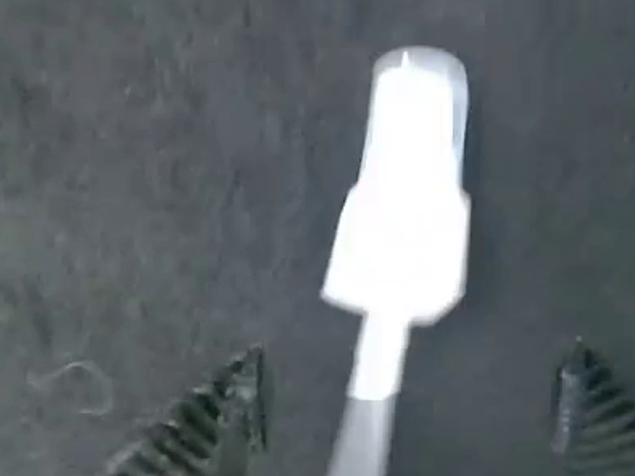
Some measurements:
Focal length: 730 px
Q1. How far off is pixel (x=550, y=21) from whoever took this picture?
(A) 31 centimeters
(B) 14 centimeters
(C) 7 centimeters
(D) 3 centimeters
A1. B

Q2. Using depth, how far is pixel (x=460, y=304) from pixel (x=435, y=397)? A rough figure will do.
A2. 2 centimeters

Q3. please estimate depth for pixel (x=560, y=149)
(A) 15 centimeters
(B) 25 centimeters
A3. A

Q4. If you measured straight from pixel (x=560, y=149) to pixel (x=608, y=126) with a ruler, what would you get? A rough figure will do.
A4. 1 centimeter

Q5. distance from camera to pixel (x=435, y=397)?
(A) 27 centimeters
(B) 16 centimeters
A5. B

Q6. Please tell me the depth of pixel (x=608, y=126) as seen from the camera.
(A) 15 centimeters
(B) 7 centimeters
A6. A

